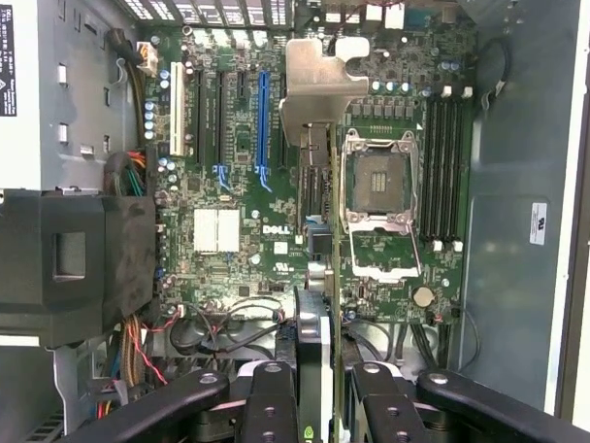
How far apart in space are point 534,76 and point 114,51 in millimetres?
334

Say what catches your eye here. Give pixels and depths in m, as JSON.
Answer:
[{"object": "motherboard", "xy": [230, 226], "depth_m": 0.373}]

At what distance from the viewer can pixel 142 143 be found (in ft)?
1.211

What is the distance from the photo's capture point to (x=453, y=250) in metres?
0.380

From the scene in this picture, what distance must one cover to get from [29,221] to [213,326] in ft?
0.664

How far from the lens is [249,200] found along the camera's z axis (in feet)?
1.239

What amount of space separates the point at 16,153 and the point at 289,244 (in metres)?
0.233

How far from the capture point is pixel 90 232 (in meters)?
0.255

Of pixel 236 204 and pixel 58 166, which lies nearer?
pixel 58 166

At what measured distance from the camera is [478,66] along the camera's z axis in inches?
14.31

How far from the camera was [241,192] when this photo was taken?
37.7 centimetres

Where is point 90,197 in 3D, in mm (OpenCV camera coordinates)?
(-136, -16, 254)

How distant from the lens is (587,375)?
0.242 metres

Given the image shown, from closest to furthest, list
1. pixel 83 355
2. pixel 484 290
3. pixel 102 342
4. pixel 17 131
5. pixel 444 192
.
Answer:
pixel 17 131
pixel 83 355
pixel 102 342
pixel 484 290
pixel 444 192

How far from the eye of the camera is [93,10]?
0.936 feet

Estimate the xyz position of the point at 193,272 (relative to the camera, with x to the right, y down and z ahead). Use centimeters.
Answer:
(-10.1, 5.1, 38.2)

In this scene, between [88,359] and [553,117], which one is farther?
[88,359]

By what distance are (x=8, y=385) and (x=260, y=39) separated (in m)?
0.361
